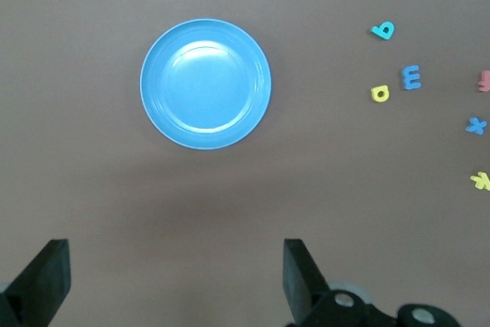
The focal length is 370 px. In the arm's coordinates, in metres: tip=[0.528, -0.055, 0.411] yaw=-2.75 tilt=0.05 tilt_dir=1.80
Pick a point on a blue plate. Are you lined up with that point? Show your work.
Blue plate: pixel (206, 85)
Where the gripper would land: (195, 112)
Error right in the image ≈ 0.018 m
Error up in the image ≈ 0.043 m
Image right, in the arm's axes = (cos(yaw), sin(yaw)) = (cos(-2.75), sin(-2.75)) = (-0.924, -0.382)
Image up, in the arm's axes = (-sin(yaw), cos(yaw)) = (0.382, -0.924)
Move = error right · image right + error up · image up = 0.018 · (-0.924, -0.382) + 0.043 · (0.382, -0.924) = (0.000, -0.047) m
New position = tip + move = (0.528, -0.055) + (0.000, -0.047) = (0.528, -0.102) m
Distance to move = √(0.000² + (-0.047)²) = 0.047 m
Lined up (within 0.02 m)? 0.047 ≥ 0.02, so no
